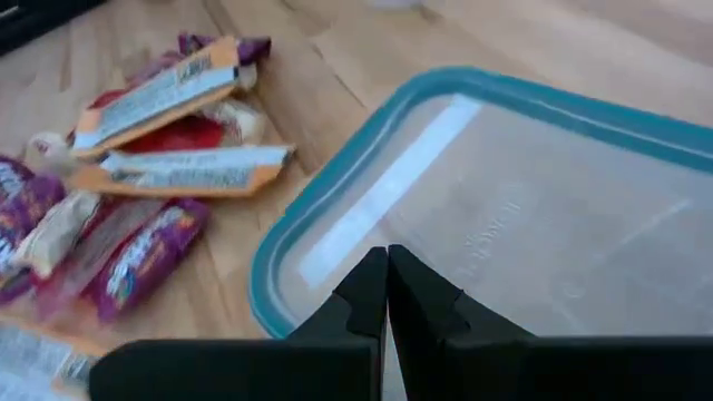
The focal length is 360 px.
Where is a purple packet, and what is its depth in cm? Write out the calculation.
Pixel: (147, 260)
Edge pixels: (129, 239), (167, 277)
Apparent size = √((167 − 129)² + (277 − 239)²) = 54 px
True size ≈ 3.1 cm
Distance from the camera = focal length × true size ÷ apparent size = 360 × 3.1 ÷ 54 = 20.7 cm
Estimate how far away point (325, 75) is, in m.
0.268
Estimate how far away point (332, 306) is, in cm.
6.8
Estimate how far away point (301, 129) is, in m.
0.242
